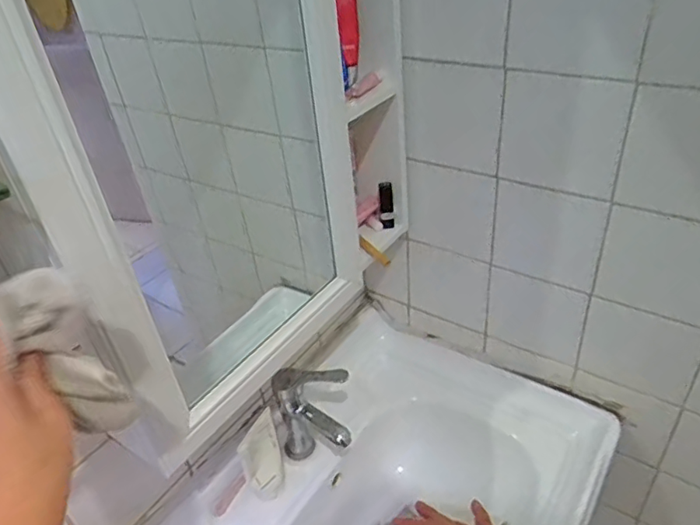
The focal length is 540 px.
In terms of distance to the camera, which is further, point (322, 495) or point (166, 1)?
point (166, 1)

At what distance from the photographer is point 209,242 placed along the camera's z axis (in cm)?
139.5

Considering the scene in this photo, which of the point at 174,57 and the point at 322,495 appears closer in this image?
the point at 322,495

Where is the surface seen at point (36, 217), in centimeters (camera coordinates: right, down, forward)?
(-22.0, -3.2, 38.2)

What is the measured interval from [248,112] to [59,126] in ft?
2.29

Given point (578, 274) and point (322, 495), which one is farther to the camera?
point (322, 495)

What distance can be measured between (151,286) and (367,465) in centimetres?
183.9

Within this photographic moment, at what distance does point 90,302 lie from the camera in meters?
0.43

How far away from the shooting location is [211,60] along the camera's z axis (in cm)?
102.0

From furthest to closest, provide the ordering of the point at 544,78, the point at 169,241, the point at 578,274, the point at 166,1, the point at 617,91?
the point at 169,241 → the point at 166,1 → the point at 578,274 → the point at 544,78 → the point at 617,91

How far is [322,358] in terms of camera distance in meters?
0.99

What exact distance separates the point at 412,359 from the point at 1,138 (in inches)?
30.71

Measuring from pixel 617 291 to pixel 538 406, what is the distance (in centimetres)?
27.6

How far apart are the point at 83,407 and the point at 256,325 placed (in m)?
0.82

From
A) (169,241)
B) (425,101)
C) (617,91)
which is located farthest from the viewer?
(169,241)

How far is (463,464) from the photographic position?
2.934ft

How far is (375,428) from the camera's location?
0.93 m

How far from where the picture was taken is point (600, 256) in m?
0.76

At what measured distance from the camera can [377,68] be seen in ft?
2.49

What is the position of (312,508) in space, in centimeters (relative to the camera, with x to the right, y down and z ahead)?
(-6.1, 39.7, 87.8)

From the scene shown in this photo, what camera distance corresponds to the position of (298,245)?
3.841 feet

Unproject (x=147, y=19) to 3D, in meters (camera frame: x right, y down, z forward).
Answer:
(-0.404, -0.485, 1.085)

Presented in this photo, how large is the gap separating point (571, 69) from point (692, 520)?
2.538ft
